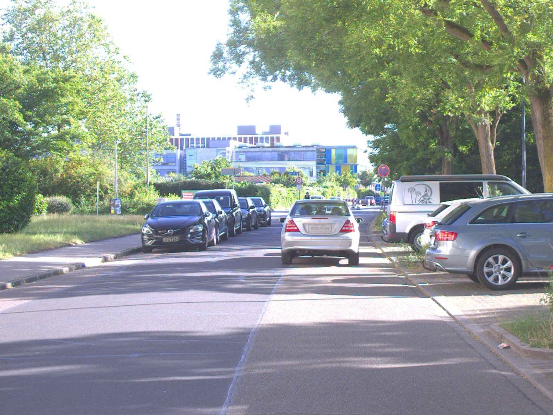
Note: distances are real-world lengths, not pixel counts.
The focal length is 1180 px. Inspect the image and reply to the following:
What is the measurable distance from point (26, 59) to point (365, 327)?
6353cm

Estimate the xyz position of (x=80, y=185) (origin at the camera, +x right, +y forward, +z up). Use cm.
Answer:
(-1276, 7712, 142)

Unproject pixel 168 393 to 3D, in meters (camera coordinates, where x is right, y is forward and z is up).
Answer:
(-0.81, 8.88, -1.38)

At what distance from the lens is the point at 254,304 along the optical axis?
16.1 meters

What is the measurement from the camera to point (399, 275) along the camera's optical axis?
22.3 metres

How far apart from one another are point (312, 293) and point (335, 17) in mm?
10517

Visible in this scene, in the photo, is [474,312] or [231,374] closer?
[231,374]

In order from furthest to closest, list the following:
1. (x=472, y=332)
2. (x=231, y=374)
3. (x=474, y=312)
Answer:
(x=474, y=312) > (x=472, y=332) > (x=231, y=374)

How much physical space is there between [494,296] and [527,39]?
244 inches

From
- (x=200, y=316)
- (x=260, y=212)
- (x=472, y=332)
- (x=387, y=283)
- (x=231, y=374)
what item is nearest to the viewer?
(x=231, y=374)

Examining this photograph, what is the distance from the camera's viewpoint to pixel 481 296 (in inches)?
697

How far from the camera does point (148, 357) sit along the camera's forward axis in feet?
35.0

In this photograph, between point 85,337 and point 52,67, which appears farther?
point 52,67

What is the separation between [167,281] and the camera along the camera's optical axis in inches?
801

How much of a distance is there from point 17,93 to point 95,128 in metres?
5.25

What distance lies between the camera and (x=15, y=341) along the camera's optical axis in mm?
12201

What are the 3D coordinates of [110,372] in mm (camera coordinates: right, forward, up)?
(-1385, 9918, -1366)

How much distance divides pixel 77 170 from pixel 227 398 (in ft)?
226

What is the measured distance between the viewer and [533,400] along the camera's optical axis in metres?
8.82

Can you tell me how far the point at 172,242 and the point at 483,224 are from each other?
15531mm

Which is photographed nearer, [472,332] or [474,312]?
[472,332]

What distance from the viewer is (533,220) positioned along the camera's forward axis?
60.9ft

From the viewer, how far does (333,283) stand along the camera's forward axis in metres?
19.9
